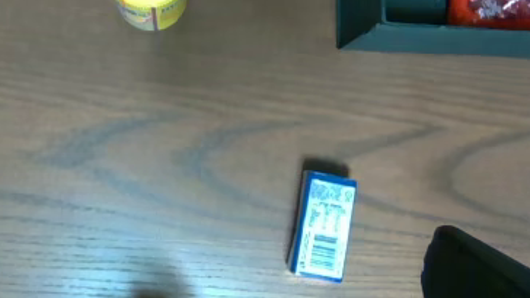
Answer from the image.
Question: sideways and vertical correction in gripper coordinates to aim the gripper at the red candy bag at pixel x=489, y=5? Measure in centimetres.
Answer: 22.4 right and 3.5 down

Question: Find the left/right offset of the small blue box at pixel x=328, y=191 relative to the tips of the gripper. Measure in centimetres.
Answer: 9.4 right

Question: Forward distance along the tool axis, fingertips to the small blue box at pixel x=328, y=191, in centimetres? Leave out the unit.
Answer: 21.3

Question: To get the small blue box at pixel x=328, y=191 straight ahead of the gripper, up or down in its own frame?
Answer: down

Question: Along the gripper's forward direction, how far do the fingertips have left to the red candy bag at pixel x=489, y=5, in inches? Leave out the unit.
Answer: 11.3

